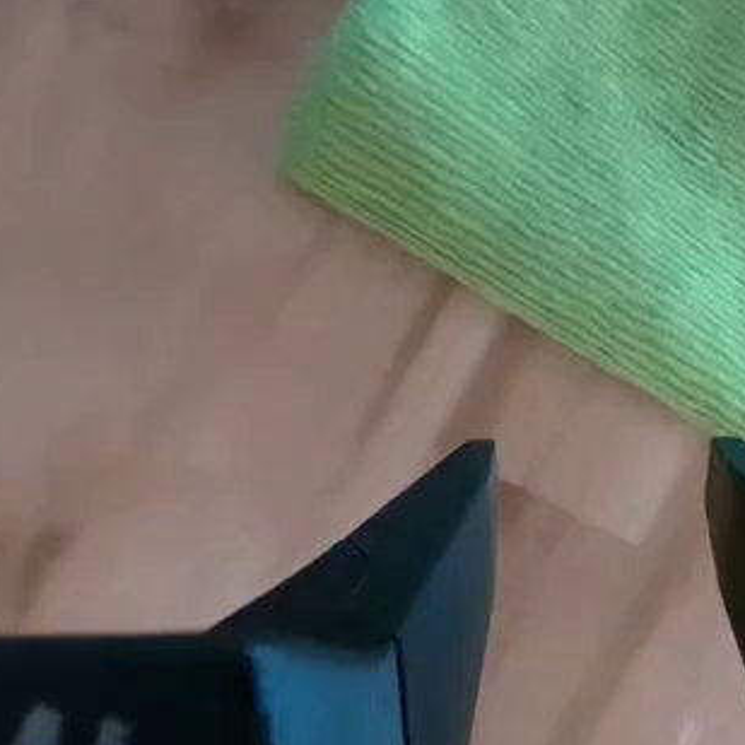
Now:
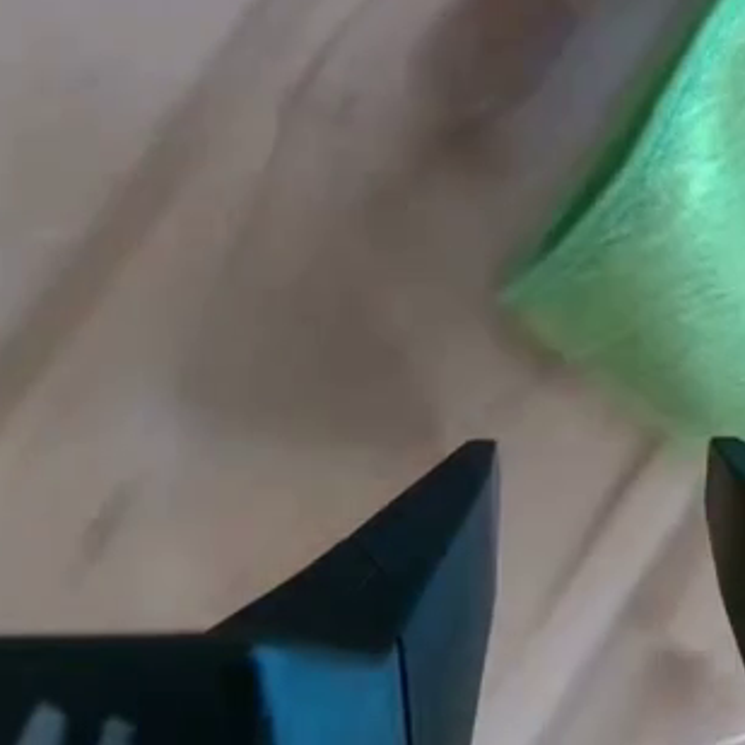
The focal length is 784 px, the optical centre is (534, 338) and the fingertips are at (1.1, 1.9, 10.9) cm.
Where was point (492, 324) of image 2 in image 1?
[274, 190]
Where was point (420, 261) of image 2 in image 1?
[203, 139]
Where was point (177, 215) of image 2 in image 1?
out of view
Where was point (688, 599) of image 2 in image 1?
[501, 432]
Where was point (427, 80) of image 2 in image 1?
out of view
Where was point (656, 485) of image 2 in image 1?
[452, 326]
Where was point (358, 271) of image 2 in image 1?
[147, 151]
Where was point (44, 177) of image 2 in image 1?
out of view
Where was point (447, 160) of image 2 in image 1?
[219, 50]
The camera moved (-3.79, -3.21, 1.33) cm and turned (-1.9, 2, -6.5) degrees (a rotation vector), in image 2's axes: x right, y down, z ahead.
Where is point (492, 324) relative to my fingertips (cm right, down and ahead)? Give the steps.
Same point in image 1: (274, 190)
Lens distortion: small
With the camera's turn undone = (274, 190) rotated by (1.9, -2, 6.5) degrees = (262, 130)
Shift in x = 262 - 492 = -230 px
Pixels from centre = 262 - 534 = -272 px
Depth = (focal length * move right - pixels from centre * move ahead) / shift = (784 * (-3.79) - (-272) * 1.33) / (-230) = (-2971.36 - (-361.76)) / (-230) = -2609.6 / (-230) = 11.3 cm
Right of the camera = (x - centre x) * depth / focal length = (492 - 534) * 11.3 / 784 = -0.6 cm
Down from the camera = (y - centre y) * depth / focal length = (324 - 338) * 11.3 / 784 = -0.2 cm
From the fingertips = (right, down, depth) - fingertips = (-0.6, -0.2, 11.3) - (1.1, 1.9, 10.9) = (-1.7, -2.1, 0.4) cm
Is that point where the fingertips would close? maybe
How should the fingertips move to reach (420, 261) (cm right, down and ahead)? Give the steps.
Same point in image 1: (203, 139)
Lens distortion: small
With the camera's turn undone = (203, 139) rotated by (1.9, -2, 6.5) degrees = (194, 69)
Shift in x = 194 - 420 = -226 px
Pixels from centre = 194 - 534 = -340 px
Depth = (focal length * move right - pixels from centre * move ahead) / shift = (784 * (-3.79) - (-340) * 1.33) / (-226) = (-2971.36 - (-452.2)) / (-226) = -2519.16 / (-226) = 11.1 cm
Right of the camera = (x - centre x) * depth / focal length = (420 - 534) * 11.1 / 784 = -1.6 cm
Down from the camera = (y - centre y) * depth / focal length = (261 - 338) * 11.1 / 784 = -1.1 cm
From the fingertips = (right, down, depth) - fingertips = (-1.6, -1.1, 11.1) - (1.1, 1.9, 10.9) = (-2.7, -3.0, 0.2) cm
Is that point where the fingertips would close? no
